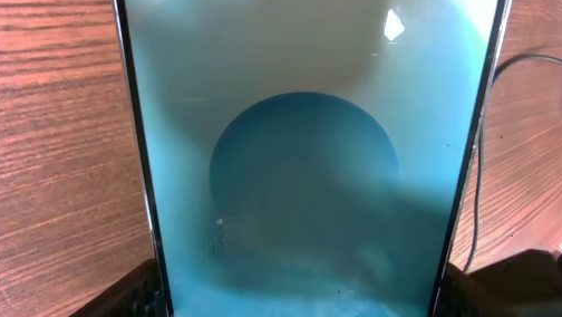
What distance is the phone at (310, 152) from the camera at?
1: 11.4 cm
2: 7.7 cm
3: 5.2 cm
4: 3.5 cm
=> 2
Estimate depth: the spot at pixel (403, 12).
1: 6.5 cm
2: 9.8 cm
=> 1
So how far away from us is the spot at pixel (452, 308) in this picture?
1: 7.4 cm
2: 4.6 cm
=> 1
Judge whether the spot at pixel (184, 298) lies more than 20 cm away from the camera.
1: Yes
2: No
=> 2
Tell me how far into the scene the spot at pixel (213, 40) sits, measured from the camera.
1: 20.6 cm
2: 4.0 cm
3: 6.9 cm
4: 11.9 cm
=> 3
